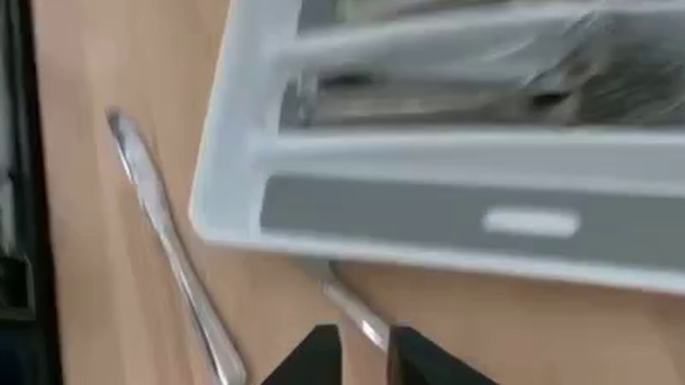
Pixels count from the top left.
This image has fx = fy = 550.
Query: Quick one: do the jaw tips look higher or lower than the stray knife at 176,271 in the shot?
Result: The jaw tips are lower in the shot.
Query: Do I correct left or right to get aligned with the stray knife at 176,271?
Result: Left, judging by the image.
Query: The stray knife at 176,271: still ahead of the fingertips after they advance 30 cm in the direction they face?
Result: no
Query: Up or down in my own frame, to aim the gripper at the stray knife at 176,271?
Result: The gripper should go down.
